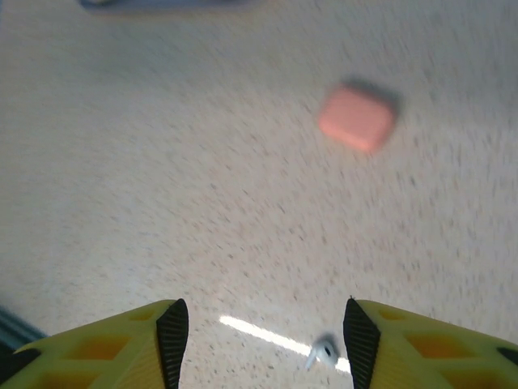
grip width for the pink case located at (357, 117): 5.7 cm
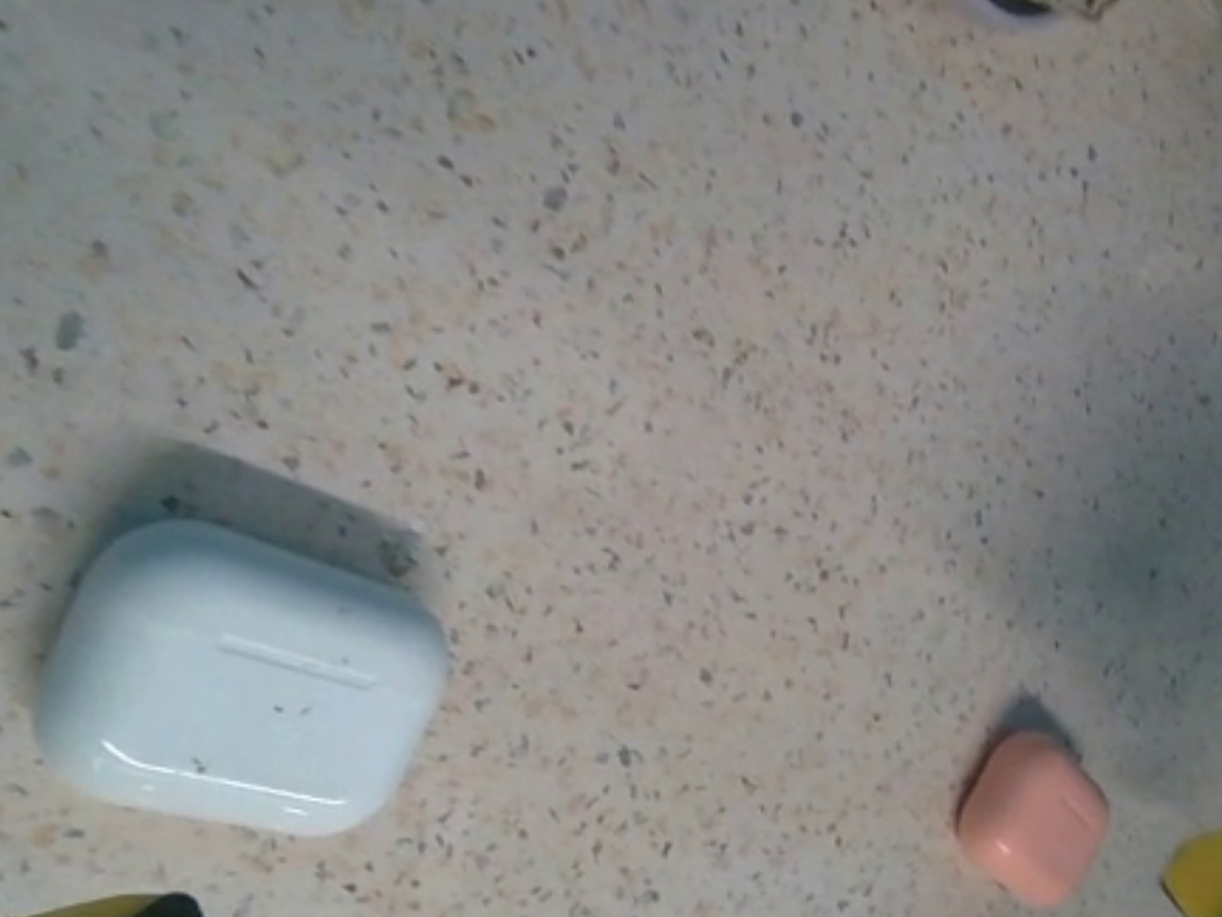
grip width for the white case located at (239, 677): 5.7 cm
